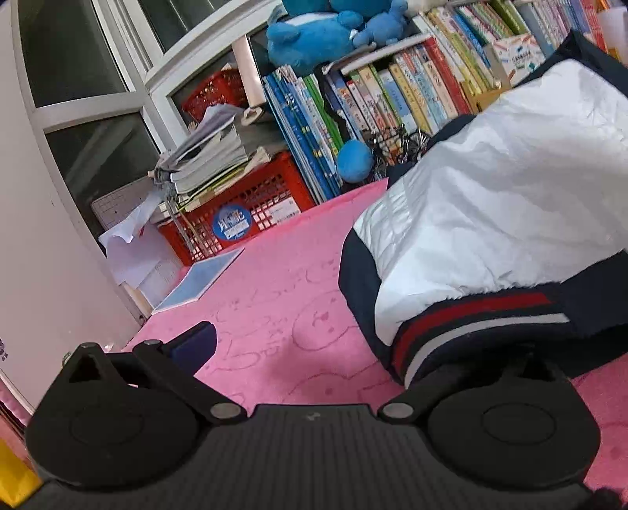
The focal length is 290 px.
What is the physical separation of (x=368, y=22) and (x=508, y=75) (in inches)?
11.55

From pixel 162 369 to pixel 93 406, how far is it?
2.7 centimetres

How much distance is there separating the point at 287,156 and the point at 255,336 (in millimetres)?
357

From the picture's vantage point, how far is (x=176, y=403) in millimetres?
59

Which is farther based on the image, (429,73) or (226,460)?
(429,73)

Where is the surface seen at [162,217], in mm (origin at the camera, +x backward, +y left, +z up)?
(-608, 348, 81)

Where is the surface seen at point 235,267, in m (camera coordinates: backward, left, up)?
(-0.500, 0.136, -0.026)

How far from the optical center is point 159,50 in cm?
67.4

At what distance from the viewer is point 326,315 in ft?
0.807

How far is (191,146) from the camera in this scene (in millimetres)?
534

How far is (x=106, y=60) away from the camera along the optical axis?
59.4 cm

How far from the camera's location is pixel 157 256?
24.34 inches

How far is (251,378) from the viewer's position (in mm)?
215

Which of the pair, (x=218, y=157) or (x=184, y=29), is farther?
(x=184, y=29)

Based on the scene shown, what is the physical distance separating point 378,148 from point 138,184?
23.00 inches

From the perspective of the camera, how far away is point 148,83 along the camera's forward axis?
0.691 metres

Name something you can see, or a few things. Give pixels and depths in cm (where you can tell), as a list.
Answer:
- white wall (47, 243)
- red-and-white striped hem (472, 316)
- pink mat (274, 297): 32.4 cm
- blue booklet (200, 281)
- red crate (243, 207): 58.6 cm

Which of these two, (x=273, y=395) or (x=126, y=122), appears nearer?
(x=273, y=395)
